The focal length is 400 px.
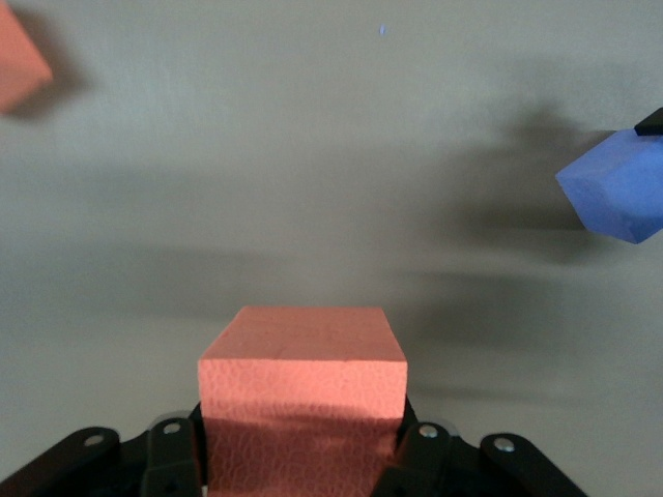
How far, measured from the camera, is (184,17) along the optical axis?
30.5cm

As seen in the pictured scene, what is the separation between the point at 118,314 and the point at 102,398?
92 mm

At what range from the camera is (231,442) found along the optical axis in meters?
0.117

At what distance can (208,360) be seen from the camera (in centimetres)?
11.3

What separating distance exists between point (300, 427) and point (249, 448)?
0.017 m

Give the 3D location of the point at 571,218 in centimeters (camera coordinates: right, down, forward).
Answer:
(20.2, -2.9, 34.1)

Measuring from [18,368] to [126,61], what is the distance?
0.302m

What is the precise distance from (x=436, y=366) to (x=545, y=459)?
283mm

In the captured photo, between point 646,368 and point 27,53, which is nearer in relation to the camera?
point 27,53

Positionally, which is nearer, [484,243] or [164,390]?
[484,243]

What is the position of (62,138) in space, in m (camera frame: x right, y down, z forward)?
(-0.224, -0.094, 0.327)

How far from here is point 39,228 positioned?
1.136ft

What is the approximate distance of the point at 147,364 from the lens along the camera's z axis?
378 mm

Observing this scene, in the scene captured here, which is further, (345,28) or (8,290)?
(8,290)

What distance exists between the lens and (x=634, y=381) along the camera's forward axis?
0.378 m

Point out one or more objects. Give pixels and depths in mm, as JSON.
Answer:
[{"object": "red block", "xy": [299, 399], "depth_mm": 115}]

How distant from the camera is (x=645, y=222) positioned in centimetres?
26.5

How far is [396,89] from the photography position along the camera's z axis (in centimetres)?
31.6
